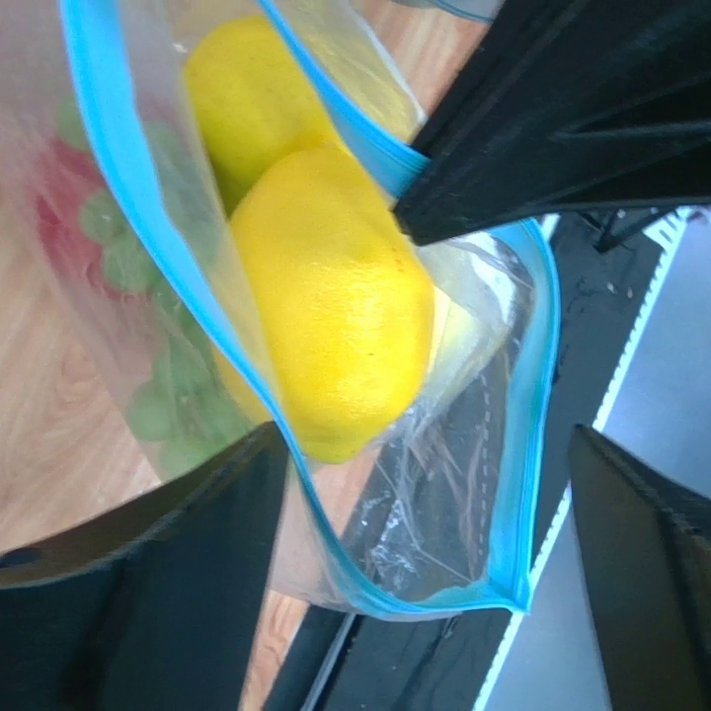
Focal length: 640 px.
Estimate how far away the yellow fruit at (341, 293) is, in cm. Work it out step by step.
Actual span ≈ 7.9 cm
Endpoints: (300, 151), (381, 430)
Span in the image = sqrt((381 - 300)^2 + (430 - 151)^2) = 291 px
Distance from the camera = focal length * actual span / span in the image = 640 * 7.9 / 291 = 17.4 cm
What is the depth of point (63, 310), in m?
0.290
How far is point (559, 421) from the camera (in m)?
0.462
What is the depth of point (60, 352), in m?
0.293
